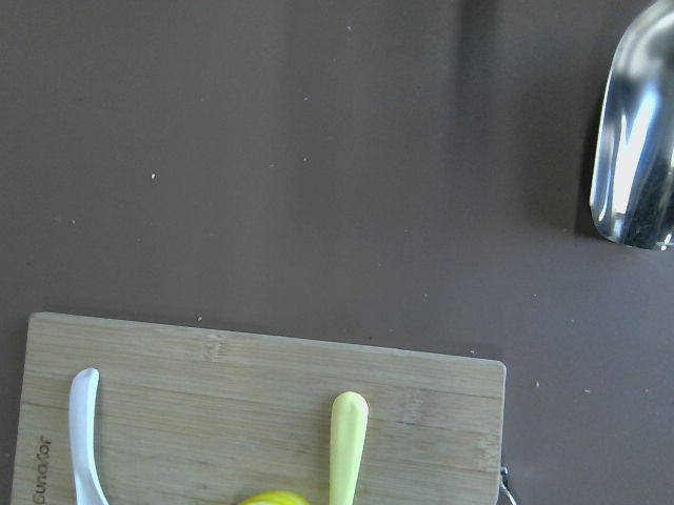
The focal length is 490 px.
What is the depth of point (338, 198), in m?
0.334
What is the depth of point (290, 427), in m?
0.312
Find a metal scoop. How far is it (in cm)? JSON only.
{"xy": [633, 181], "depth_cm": 28.4}
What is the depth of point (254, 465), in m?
0.315
